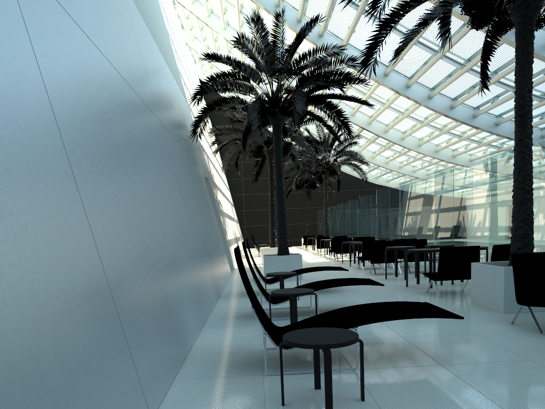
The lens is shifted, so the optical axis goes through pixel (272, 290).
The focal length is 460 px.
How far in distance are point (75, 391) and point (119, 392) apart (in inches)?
22.2

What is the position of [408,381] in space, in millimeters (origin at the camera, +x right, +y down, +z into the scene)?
(1128, 752, 3850)

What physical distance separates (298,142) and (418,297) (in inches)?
376

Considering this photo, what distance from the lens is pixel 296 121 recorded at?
34.2ft

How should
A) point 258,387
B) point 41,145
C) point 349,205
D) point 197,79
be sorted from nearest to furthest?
point 41,145
point 258,387
point 349,205
point 197,79

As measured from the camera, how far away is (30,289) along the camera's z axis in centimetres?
211

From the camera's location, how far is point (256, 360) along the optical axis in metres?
4.70

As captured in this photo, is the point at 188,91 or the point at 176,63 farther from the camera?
the point at 188,91

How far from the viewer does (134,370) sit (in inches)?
126

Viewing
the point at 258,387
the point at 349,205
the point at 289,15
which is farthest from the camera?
the point at 349,205

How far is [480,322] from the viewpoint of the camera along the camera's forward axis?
5956 mm

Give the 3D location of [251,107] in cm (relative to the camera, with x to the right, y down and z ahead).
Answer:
(-49, -429, 1089)

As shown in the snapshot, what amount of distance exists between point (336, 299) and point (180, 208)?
3225 millimetres

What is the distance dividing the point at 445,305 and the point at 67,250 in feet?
20.0

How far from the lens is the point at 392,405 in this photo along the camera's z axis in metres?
3.36

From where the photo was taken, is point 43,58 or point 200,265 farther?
point 200,265

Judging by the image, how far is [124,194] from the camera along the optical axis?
4.21 meters

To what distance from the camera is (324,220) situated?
25.6 metres

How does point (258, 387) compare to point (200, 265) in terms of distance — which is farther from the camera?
point (200, 265)

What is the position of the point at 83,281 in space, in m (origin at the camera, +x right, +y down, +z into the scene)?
(-1.11, -0.06, 2.74)

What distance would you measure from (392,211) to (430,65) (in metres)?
4.97

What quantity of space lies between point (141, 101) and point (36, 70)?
3.79 metres

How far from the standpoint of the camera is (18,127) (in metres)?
2.44
